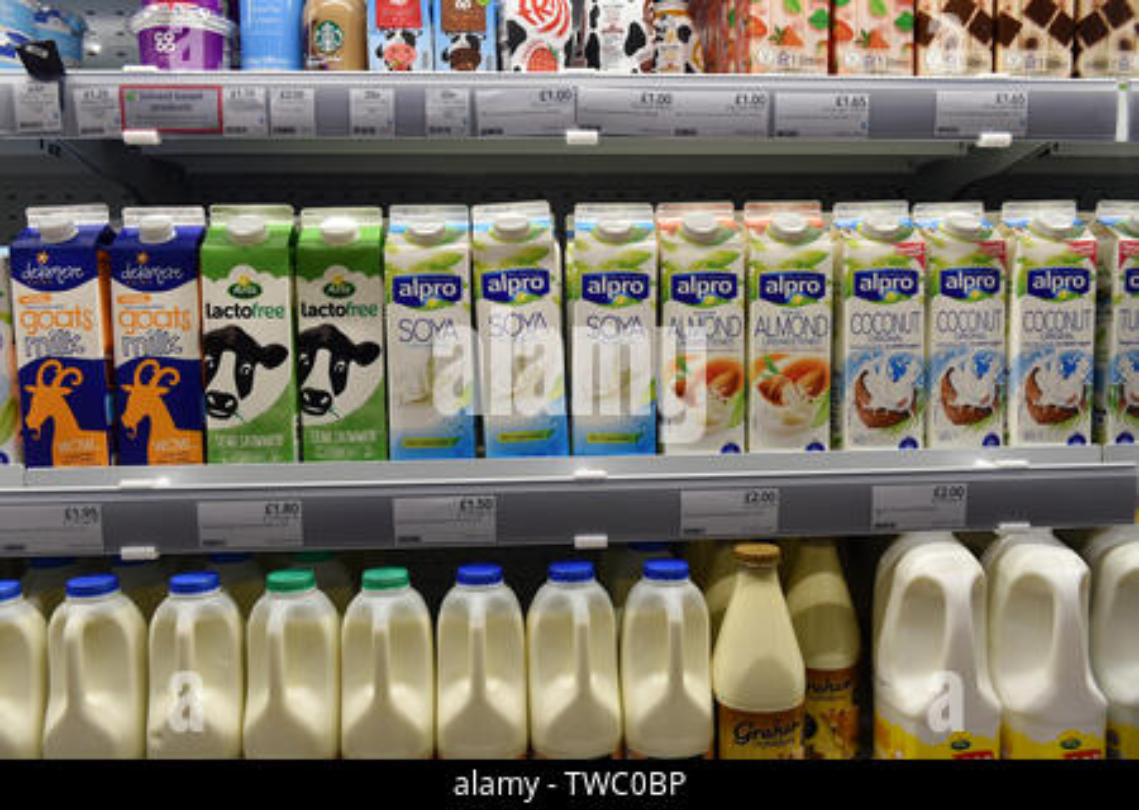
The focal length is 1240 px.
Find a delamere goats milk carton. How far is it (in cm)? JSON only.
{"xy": [64, 335], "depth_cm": 111.1}
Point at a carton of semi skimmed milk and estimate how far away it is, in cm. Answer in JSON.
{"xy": [249, 335], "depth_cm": 112.0}
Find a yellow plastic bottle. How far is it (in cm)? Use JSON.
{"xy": [758, 666], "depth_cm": 111.0}
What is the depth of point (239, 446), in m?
1.122
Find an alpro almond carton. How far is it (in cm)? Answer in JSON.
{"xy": [788, 327], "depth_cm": 114.7}
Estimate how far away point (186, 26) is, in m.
1.136
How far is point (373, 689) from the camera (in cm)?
108.0
